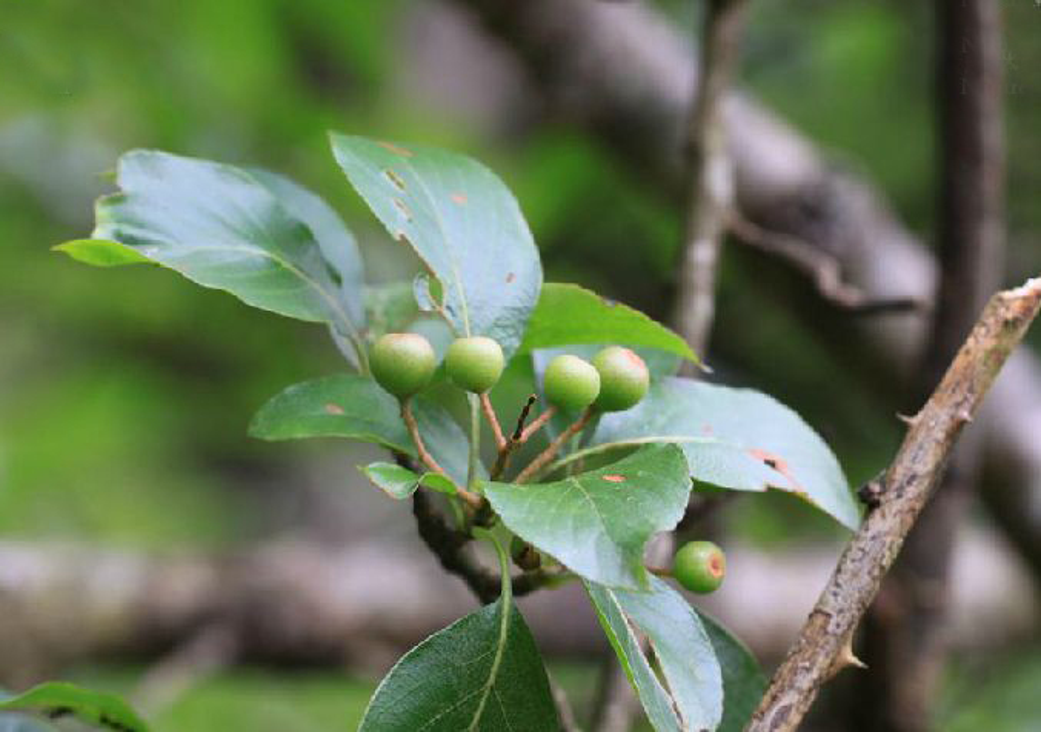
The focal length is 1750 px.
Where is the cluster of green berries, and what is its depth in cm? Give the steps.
Pixel: (486, 368)
Edge pixels: (369, 359), (649, 383)
Size in pixels = √((649 - 369)² + (383 - 359)²) = 281 px
Real size ≈ 4.7 cm
Depth = focal length · real size / size in pixels = 1750 · 4.7 / 281 = 29.3 cm
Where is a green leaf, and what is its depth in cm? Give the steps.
Pixel: (732, 442)
Edge pixels: (603, 417), (846, 482)
Size in pixels = √((846 - 603)² + (482 - 417)²) = 252 px
Real size ≈ 4.6 cm
Depth = focal length · real size / size in pixels = 1750 · 4.6 / 252 = 31.9 cm
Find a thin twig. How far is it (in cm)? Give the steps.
Pixel: (818, 269)
Edge pixels: (729, 220), (926, 309)
Size in pixels = √((926 - 729)² + (309 - 220)²) = 216 px
Real size ≈ 5.8 cm
Depth = focal length · real size / size in pixels = 1750 · 5.8 / 216 = 47.0 cm
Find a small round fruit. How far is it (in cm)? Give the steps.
Pixel: (402, 363)
Edge pixels: (369, 352), (432, 372)
Size in pixels = √((432 - 369)² + (372 - 352)²) = 66 px
Real size ≈ 1.1 cm
Depth = focal length · real size / size in pixels = 1750 · 1.1 / 66 = 29.2 cm
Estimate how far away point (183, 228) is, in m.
0.311
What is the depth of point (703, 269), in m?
0.442
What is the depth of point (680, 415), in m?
0.322
